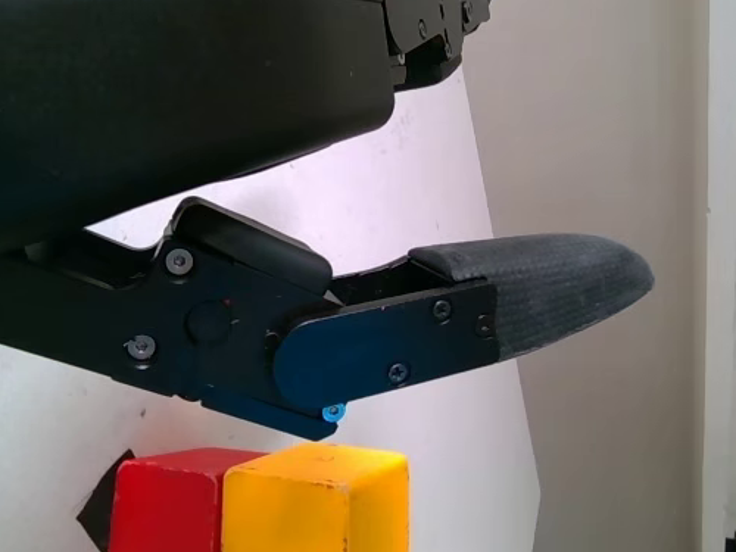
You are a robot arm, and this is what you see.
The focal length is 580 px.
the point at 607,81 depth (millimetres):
561
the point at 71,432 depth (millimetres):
188
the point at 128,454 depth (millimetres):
207
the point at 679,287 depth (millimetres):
633
